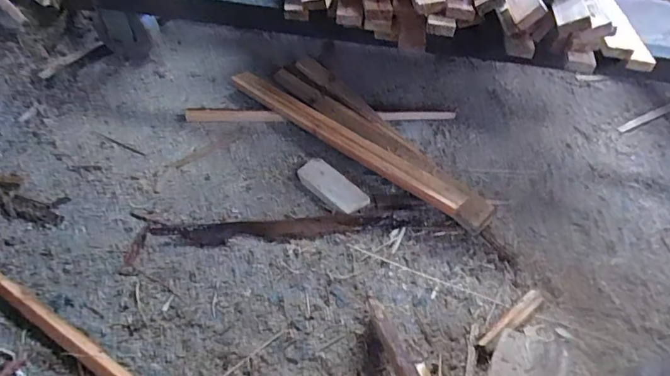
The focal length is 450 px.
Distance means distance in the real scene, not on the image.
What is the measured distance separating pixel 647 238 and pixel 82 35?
1.070 m

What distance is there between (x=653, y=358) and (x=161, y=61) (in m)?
0.930

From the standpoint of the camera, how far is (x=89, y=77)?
818 millimetres

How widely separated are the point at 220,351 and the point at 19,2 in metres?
0.852

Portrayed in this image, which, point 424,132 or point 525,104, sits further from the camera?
point 525,104

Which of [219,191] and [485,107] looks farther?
[485,107]

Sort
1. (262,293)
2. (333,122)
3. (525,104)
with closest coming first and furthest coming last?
(262,293), (333,122), (525,104)

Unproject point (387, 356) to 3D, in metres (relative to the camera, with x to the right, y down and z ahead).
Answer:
(0.063, 0.202, 0.542)

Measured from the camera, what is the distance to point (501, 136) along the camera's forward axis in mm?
877

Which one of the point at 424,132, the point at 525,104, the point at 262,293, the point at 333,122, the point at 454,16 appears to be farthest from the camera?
the point at 525,104

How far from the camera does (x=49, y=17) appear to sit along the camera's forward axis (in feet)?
2.933

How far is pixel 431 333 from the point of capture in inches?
22.39

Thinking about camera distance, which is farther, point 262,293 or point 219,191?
point 219,191

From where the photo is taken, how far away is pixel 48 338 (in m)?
0.504

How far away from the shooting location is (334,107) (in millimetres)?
807

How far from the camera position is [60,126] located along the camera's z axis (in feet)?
2.407

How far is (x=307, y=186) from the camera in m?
0.712

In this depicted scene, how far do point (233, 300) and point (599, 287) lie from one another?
0.506 meters

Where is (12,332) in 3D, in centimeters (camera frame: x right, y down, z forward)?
(-36.0, 16.2, 50.7)

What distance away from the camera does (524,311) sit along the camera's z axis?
1.943ft

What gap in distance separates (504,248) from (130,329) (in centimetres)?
51.5

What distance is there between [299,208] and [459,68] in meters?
0.544

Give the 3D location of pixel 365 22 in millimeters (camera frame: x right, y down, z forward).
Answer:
(49, -267, 728)
